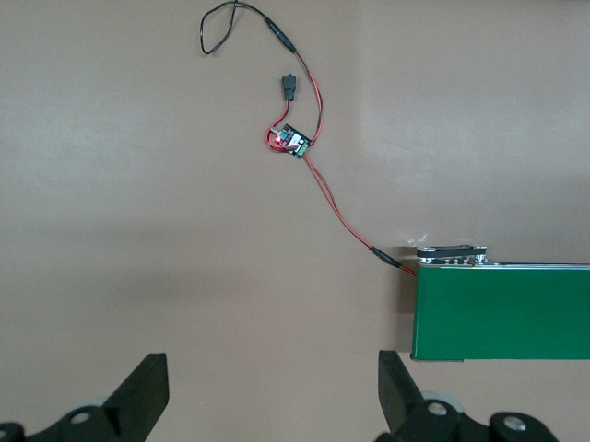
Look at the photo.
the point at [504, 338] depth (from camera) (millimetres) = 557
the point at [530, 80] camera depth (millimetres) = 573
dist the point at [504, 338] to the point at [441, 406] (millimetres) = 547
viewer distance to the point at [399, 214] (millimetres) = 596
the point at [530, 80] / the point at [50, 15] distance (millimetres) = 756
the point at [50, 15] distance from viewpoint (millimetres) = 535
